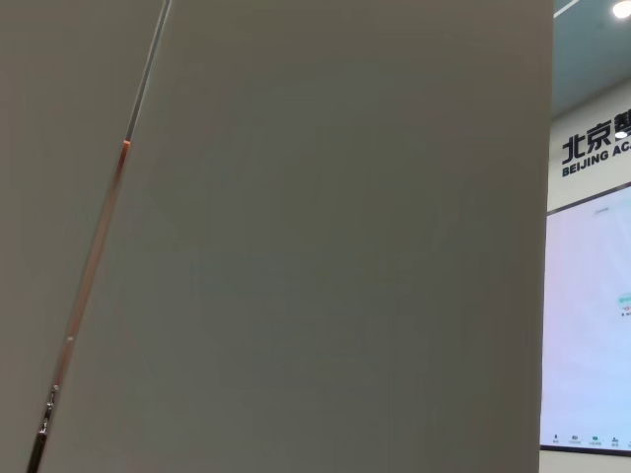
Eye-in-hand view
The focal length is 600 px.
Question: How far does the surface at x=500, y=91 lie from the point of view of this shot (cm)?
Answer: Maybe 61.0 centimeters.

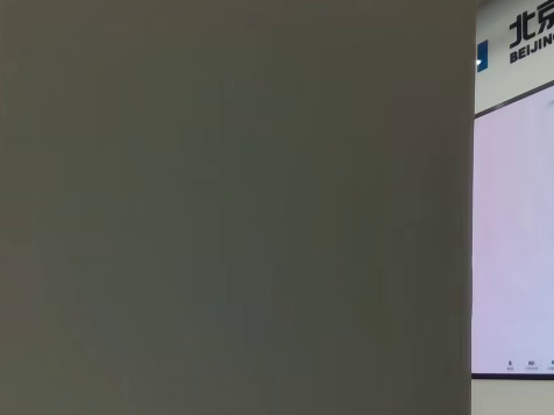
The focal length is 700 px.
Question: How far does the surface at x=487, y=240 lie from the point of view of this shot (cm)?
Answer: Maybe 594.0 centimeters.

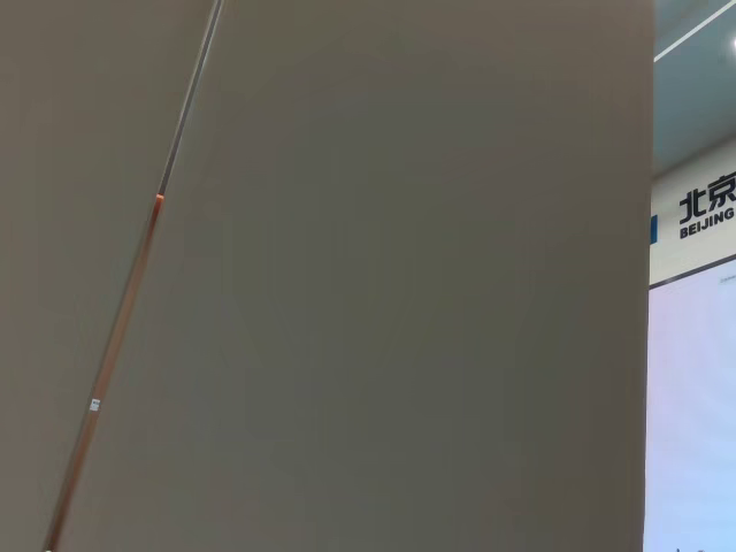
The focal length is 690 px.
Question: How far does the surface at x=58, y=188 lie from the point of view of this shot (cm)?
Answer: Maybe 41.1 centimeters.

